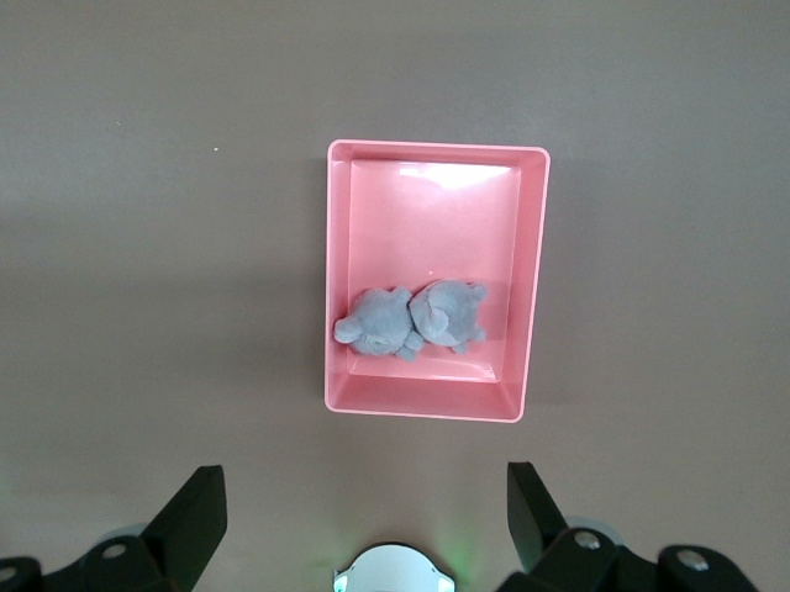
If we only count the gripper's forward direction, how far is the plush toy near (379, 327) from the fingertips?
about 0.428 metres
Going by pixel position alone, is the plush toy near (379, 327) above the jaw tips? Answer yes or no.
yes
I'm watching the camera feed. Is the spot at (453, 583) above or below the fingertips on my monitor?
below
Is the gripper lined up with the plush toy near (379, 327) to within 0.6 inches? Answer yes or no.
no
